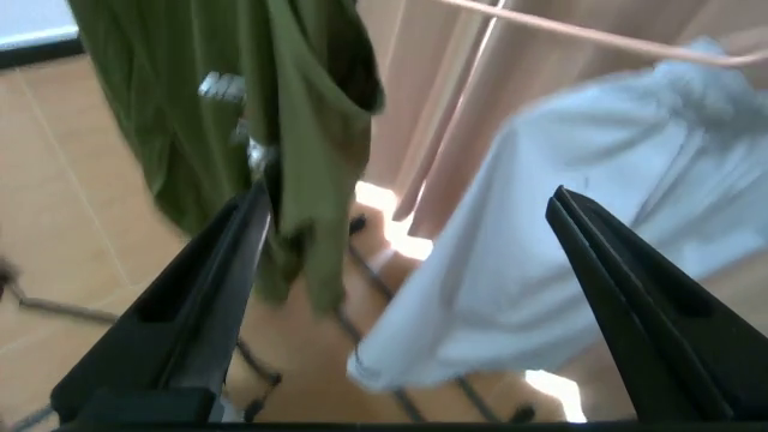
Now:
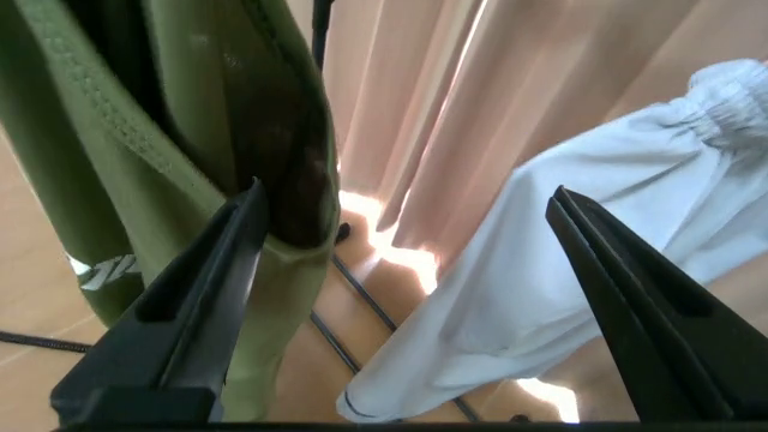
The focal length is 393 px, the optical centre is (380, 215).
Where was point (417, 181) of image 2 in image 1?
[433, 173]
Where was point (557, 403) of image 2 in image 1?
[561, 398]
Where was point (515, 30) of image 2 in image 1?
[530, 28]
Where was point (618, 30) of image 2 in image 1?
[628, 29]
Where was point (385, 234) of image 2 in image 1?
[401, 224]
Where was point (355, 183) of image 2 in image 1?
[373, 175]
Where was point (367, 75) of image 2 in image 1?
[388, 70]
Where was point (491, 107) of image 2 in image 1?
[506, 102]
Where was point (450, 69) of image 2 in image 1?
[467, 65]
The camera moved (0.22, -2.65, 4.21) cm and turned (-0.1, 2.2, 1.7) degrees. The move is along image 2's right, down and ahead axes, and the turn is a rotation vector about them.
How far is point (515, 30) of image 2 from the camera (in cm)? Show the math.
Same point in image 1: (530, 28)
Lens distortion: small
With the camera's turn undone = (530, 28) rotated by (0.1, -2.2, -1.7) degrees = (508, 26)
Disparity in x = 508 - 515 = -7 px, too small to triangulate
Depth ≈ 61.9 cm
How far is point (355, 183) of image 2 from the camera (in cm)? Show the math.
Same point in image 1: (373, 175)
Lens distortion: small
With the camera's turn undone = (373, 175) rotated by (0.1, -2.2, -1.7) degrees = (357, 175)
Disparity in y = 175 - 183 = -8 px, too small to triangulate
Depth ≈ 111.6 cm
